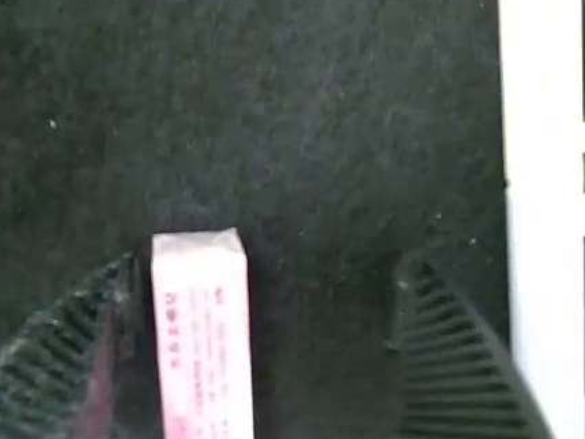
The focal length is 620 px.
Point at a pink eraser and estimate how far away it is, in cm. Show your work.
Location: (202, 384)
Endpoints: (159, 386), (250, 381)
Apparent span = sqrt((250 - 159)^2 + (386 - 381)^2) = 91 px
Real span ≈ 1.7 cm
Distance from the camera = focal length * real span / apparent span = 620 * 1.7 / 91 = 11.6 cm
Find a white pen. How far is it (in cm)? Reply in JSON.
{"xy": [538, 50], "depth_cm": 11.0}
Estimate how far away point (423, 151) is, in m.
0.12
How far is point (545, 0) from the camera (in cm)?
10.9
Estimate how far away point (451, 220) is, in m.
0.12
